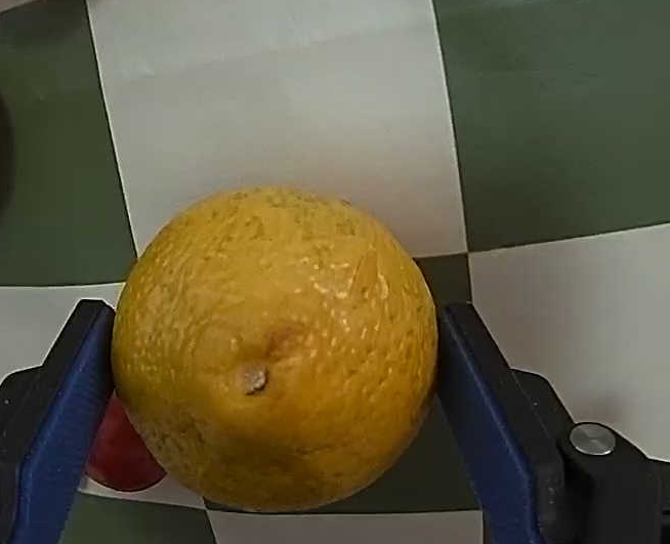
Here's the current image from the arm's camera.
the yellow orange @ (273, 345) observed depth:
8.6 centimeters
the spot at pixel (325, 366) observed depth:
8.8 centimeters
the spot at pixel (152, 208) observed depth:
14.5 centimeters
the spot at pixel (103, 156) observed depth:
14.3 centimeters
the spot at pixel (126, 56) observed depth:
13.3 centimeters
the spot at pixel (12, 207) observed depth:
15.3 centimeters
